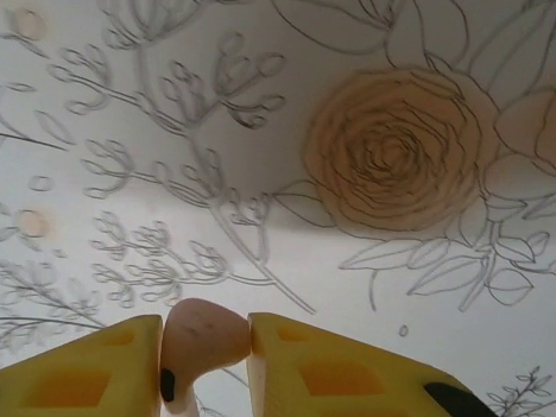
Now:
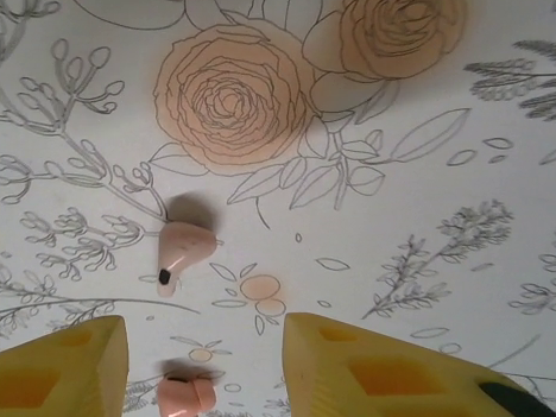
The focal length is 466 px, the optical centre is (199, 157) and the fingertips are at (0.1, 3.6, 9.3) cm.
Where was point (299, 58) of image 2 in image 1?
[489, 128]
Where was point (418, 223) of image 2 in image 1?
[551, 355]
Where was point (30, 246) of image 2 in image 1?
[91, 252]
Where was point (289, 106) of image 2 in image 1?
[456, 177]
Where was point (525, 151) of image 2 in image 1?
out of view
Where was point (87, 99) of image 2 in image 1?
[235, 106]
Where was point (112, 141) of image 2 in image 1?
[241, 160]
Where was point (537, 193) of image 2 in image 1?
out of view
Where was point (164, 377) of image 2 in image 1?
out of view
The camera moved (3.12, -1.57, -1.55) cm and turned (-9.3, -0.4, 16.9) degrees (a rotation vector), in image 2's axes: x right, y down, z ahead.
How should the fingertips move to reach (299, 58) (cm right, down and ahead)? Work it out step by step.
In image 1: (489, 128)
Lens distortion: small
Without the rotation = (489, 128) rotated by (9.3, 0.4, -16.9) degrees = (472, -37)
Parallax in x = 472 - 299 = 173 px
Pixels from centre = 472 - 199 = 273 px
Depth = (focal length * move right - pixels from centre * move ahead) / parallax = (466 * 3.12 - 273 * (-1.55)) / 173 = (1453.92 - (-423.15)) / 173 = 1877.07 / 173 = 10.9 cm
Right of the camera = (x - centre x) * depth / focal length = (299 - 199) * 10.9 / 466 = 2.3 cm
Down from the camera = (y - centre y) * depth / focal length = (58 - 157) * 10.9 / 466 = -2.3 cm
Offset = (right, down, depth) - fingertips = (2.3, -2.3, 10.9) - (0.1, 3.6, 9.3) = (2.2, -5.9, 1.6) cm
Between the fingers? no
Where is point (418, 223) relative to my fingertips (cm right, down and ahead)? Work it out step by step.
In image 1: (551, 355)
Lens distortion: small
Without the rotation = (551, 355) rotated by (9.3, 0.4, -16.9) degrees = (574, 167)
Parallax in x = 574 - 418 = 156 px
Pixels from centre = 574 - 199 = 375 px
Depth = (focal length * move right - pixels from centre * move ahead) / parallax = (466 * 3.12 - 375 * (-1.55)) / 156 = (1453.92 - (-581.25)) / 156 = 2035.17 / 156 = 13.0 cm
Right of the camera = (x - centre x) * depth / focal length = (418 - 199) * 13.0 / 466 = 6.1 cm
Down from the camera = (y - centre y) * depth / focal length = (223 - 157) * 13.0 / 466 = 1.8 cm
Offset = (right, down, depth) - fingertips = (6.1, 1.8, 13.0) - (0.1, 3.6, 9.3) = (6.0, -1.8, 3.7) cm
Between the fingers? no
